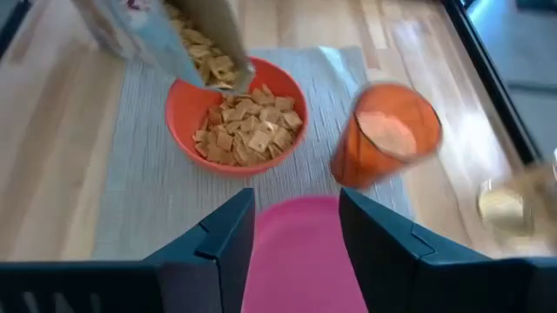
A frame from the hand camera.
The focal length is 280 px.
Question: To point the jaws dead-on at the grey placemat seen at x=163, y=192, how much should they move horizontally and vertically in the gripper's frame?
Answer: Left by 14.0 centimetres / down by 9.5 centimetres

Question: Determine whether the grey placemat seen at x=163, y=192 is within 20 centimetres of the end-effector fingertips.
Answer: Nope

